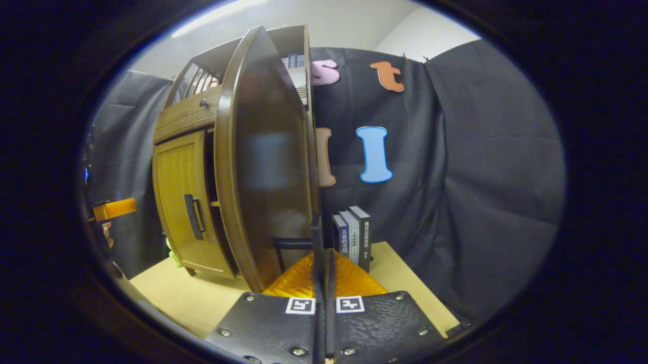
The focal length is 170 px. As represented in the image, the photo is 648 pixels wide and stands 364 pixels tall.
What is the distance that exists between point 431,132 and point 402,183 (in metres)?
0.410

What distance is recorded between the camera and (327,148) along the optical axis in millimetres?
781

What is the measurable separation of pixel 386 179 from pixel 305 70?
66.8cm

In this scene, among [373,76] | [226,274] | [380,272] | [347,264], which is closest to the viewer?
[347,264]

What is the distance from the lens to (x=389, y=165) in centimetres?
78.5

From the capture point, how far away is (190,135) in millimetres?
326

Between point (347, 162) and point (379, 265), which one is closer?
point (379, 265)

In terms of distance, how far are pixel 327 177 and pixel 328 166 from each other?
0.059m

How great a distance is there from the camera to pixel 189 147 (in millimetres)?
334

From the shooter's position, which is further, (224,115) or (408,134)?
(408,134)

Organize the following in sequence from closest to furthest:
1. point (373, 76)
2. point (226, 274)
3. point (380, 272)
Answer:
point (226, 274), point (380, 272), point (373, 76)

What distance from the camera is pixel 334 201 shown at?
2.645ft

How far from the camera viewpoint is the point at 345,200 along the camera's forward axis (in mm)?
804

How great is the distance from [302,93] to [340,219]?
490 mm

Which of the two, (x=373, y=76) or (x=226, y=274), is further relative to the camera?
(x=373, y=76)

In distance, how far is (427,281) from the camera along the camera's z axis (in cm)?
76.8

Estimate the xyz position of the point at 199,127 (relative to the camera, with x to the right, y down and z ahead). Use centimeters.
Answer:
(-34.6, -18.2, 31.8)

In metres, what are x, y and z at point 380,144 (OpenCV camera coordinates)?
(0.289, -0.245, 0.780)

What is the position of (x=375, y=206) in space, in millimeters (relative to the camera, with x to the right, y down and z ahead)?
(262, 120, 801)

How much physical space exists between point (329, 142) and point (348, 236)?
0.512 meters

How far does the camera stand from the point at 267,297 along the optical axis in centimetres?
6.3

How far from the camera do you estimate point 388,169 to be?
0.787 meters

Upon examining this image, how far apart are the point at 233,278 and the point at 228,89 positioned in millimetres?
542
